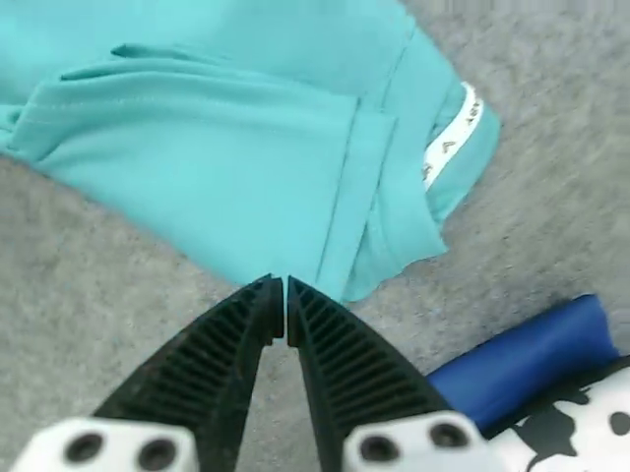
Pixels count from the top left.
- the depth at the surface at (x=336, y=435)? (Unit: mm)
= 80
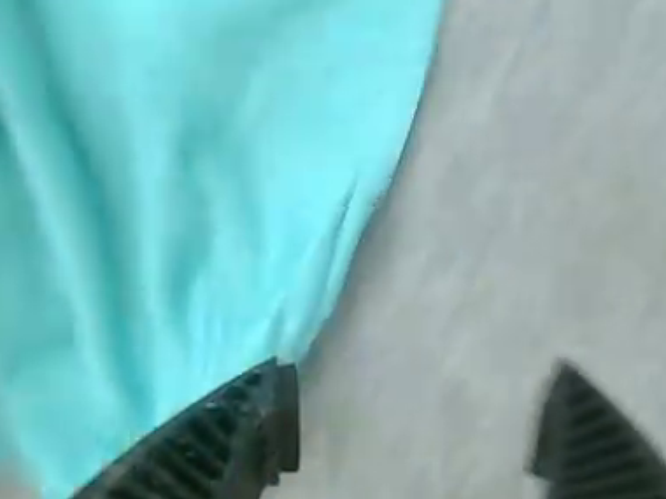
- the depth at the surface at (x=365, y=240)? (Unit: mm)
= 216
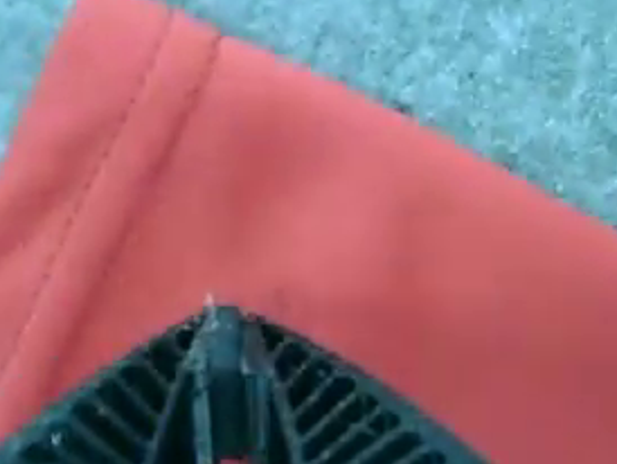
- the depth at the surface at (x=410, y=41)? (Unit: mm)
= 144
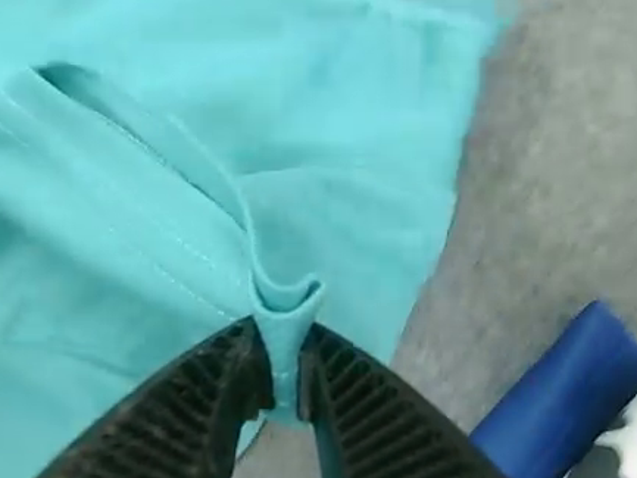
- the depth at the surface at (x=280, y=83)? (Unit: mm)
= 218
